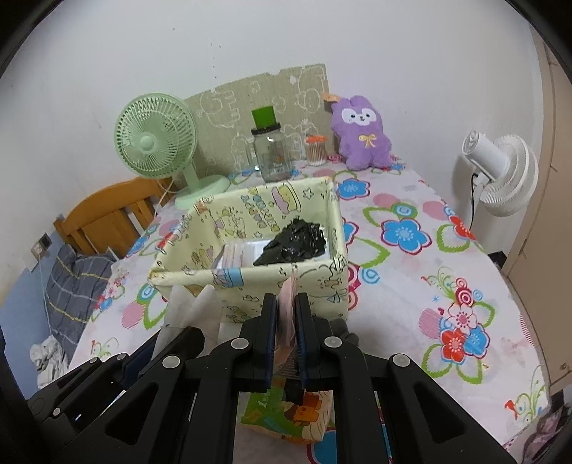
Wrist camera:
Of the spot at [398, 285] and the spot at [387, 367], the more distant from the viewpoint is the spot at [398, 285].
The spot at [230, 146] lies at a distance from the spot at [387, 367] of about 67.3 cm.
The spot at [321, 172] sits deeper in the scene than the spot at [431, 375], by 37.0 cm.
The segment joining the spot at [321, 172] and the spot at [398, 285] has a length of 36.3 cm.
